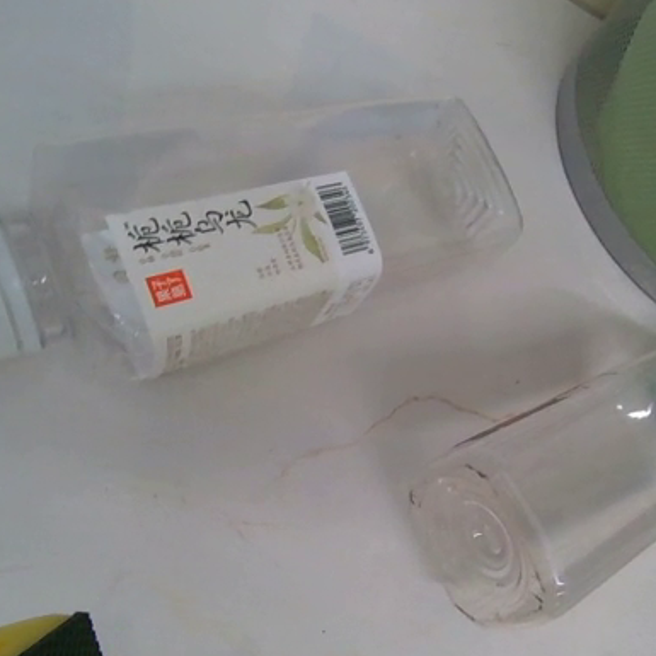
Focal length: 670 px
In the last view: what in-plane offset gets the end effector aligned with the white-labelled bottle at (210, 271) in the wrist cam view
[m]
Left 0.063 m; up 0.020 m.
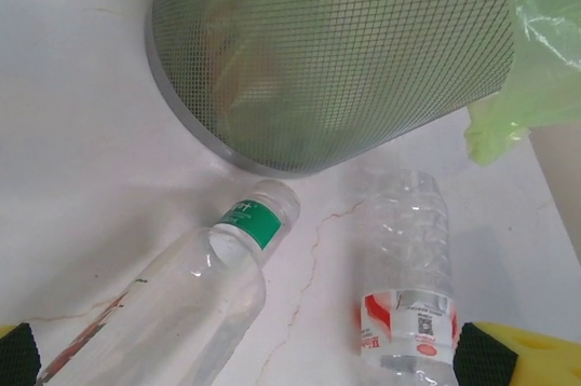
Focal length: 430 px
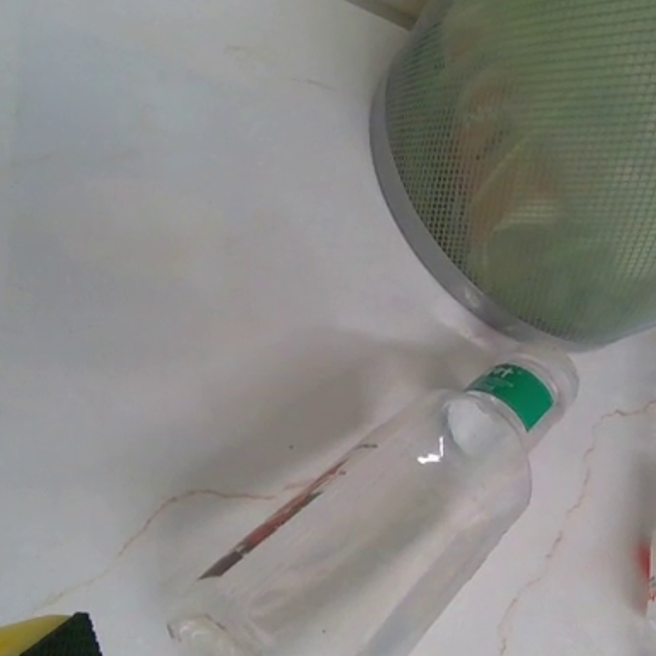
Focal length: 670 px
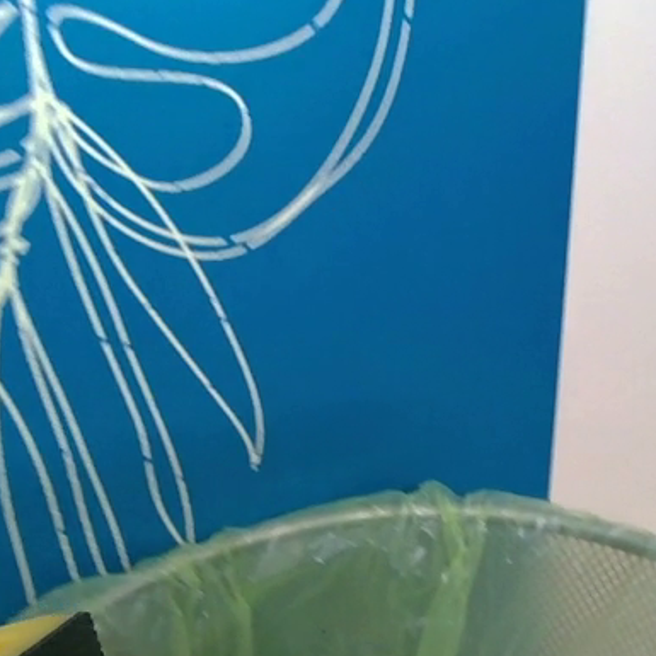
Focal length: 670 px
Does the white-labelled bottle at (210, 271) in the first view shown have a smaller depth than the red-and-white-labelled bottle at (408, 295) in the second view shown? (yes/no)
Yes.
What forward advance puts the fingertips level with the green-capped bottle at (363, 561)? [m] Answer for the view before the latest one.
0.096 m.
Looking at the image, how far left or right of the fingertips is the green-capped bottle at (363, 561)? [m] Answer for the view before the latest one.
Left 0.018 m.
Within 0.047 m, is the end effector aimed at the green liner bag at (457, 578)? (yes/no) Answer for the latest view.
No.
